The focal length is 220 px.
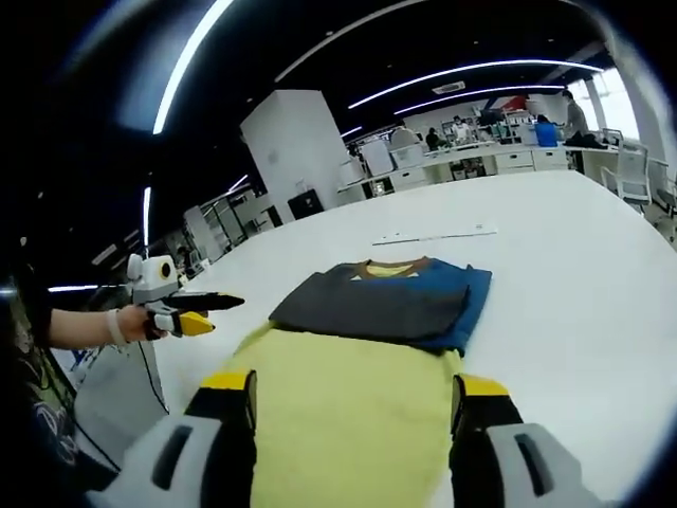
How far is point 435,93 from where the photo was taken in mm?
4218

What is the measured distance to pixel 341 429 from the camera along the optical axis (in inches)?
6.44

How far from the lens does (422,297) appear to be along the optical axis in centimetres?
27.9

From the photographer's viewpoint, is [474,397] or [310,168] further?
[310,168]

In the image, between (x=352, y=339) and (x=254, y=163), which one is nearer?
(x=352, y=339)

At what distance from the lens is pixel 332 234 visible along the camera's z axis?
767mm

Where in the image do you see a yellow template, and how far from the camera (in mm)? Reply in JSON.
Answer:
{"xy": [349, 413], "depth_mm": 177}

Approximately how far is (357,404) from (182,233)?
631.4 centimetres

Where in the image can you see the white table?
(593, 318)

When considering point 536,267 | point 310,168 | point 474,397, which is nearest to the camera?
point 474,397

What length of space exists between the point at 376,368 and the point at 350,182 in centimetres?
258.8

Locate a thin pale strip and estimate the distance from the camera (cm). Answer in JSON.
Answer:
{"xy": [433, 235], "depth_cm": 45.2}

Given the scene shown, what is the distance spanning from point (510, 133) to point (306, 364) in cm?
584.6

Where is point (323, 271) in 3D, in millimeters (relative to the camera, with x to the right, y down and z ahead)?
(-62, 4, 506)

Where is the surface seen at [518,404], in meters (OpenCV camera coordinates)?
(0.133, 0.107, 0.114)

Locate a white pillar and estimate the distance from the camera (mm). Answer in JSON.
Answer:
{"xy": [291, 143], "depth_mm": 2617}

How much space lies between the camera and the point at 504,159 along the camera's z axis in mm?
1523

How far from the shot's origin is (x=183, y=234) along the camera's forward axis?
15.105ft

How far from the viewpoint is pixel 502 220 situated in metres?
0.387

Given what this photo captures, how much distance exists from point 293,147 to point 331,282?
2875mm

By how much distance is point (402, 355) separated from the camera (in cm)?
21.9

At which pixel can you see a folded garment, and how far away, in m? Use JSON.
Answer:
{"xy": [386, 302], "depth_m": 0.305}
